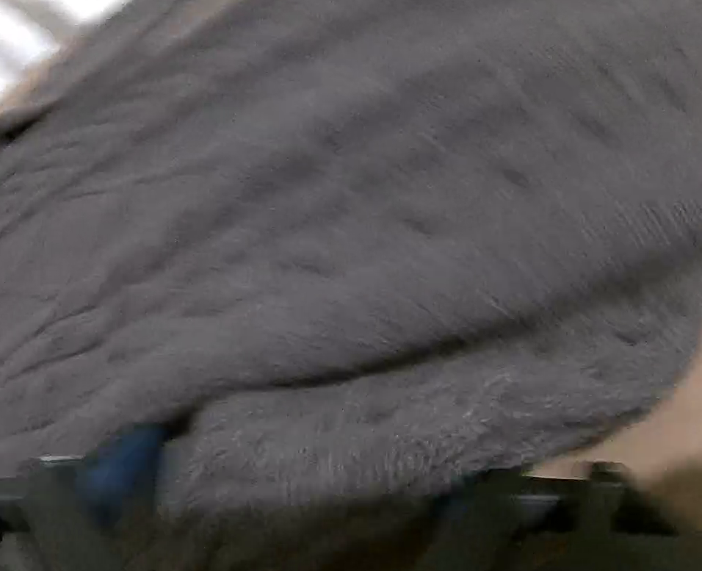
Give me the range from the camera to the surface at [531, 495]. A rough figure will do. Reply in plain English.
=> That's 8 cm.
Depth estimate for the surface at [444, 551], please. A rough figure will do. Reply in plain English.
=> 7 cm, roughly.
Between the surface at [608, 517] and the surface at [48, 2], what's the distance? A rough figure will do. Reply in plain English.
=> Looks like 88 cm.
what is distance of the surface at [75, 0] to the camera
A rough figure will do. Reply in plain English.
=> It's about 66 cm away.
